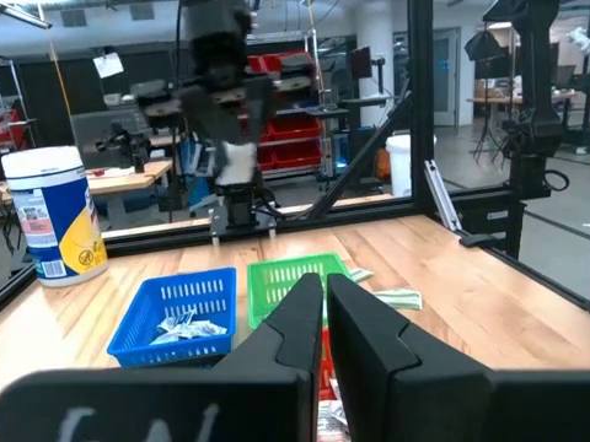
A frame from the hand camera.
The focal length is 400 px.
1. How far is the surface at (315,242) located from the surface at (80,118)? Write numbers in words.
One hundred ninety-seven centimetres.
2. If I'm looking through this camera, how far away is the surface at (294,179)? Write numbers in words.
Three hundred forty-nine centimetres.
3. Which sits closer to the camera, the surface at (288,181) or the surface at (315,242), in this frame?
The surface at (315,242).
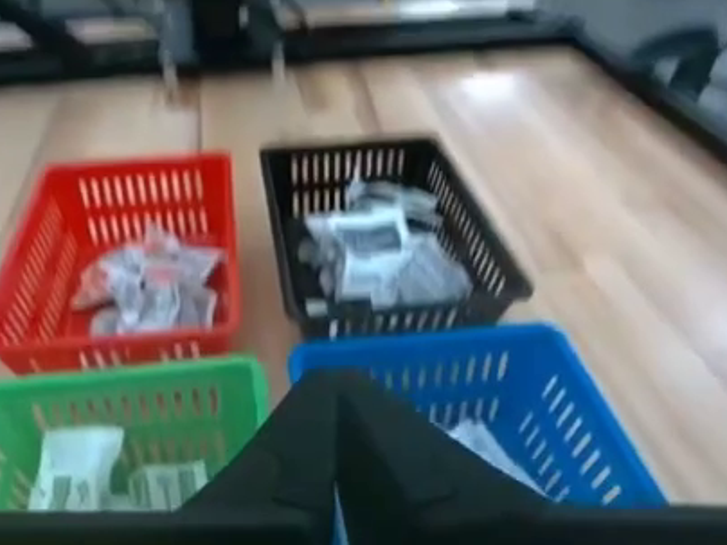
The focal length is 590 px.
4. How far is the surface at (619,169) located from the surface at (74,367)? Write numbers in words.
Forty-one centimetres.
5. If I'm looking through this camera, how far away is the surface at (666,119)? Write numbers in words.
Fifty-two centimetres.
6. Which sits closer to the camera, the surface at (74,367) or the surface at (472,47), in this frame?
The surface at (74,367).
